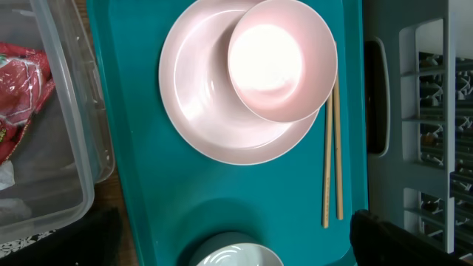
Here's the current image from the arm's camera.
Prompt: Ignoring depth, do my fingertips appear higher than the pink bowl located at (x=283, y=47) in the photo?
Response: No.

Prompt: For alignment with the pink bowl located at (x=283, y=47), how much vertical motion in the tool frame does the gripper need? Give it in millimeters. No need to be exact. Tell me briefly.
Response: You need 40 mm up.

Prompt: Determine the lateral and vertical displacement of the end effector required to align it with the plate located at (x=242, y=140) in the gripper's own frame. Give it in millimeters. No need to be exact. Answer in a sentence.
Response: It's 6 mm right and 56 mm down in the gripper's frame.

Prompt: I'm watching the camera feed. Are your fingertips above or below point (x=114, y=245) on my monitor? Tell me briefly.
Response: In the photo, the fingertips are above point (x=114, y=245).

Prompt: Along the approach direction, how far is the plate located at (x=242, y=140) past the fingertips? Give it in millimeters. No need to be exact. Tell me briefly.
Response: Still 176 mm.

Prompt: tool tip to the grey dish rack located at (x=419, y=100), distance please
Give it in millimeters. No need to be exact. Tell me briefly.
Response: 279 mm.

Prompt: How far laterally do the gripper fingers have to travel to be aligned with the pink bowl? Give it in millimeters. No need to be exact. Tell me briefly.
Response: 54 mm right, more or less.

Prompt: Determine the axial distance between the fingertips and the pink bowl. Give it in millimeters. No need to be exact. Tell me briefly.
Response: Something like 223 mm.

